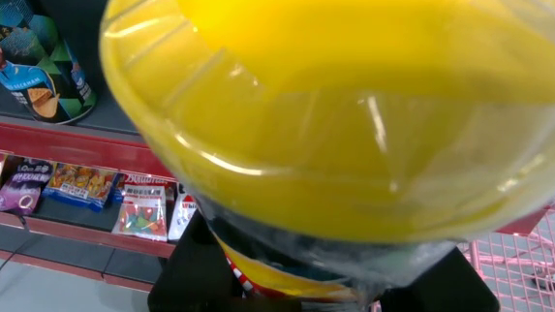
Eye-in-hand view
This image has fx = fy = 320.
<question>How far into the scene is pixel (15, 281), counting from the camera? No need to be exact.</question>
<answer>Roughly 1.14m from the viewpoint.</answer>
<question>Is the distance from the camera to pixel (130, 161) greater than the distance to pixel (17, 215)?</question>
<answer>Nope</answer>
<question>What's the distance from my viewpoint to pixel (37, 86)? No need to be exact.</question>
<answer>The depth is 0.29m.</answer>
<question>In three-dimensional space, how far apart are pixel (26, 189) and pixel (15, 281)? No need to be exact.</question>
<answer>It's about 0.61m.</answer>
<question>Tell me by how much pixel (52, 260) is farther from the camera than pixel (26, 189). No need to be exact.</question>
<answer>Estimated 0.33m.</answer>
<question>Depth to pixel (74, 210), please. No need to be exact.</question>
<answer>Around 0.75m.</answer>
